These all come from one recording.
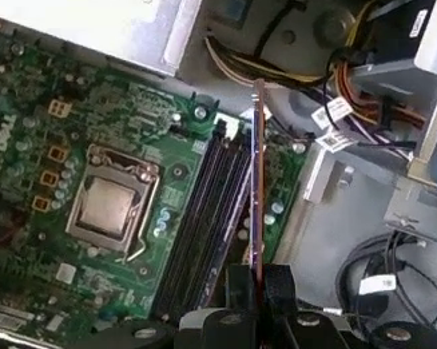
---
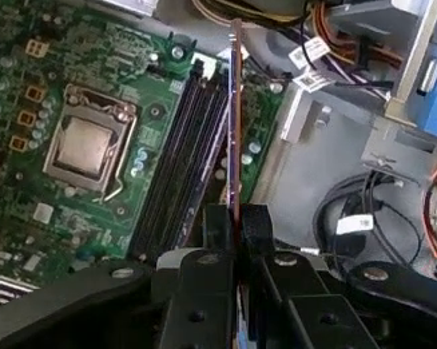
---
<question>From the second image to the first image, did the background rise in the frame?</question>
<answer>no</answer>
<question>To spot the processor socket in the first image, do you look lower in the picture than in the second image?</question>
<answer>yes</answer>
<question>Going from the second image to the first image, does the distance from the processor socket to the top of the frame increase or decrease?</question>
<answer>increase</answer>
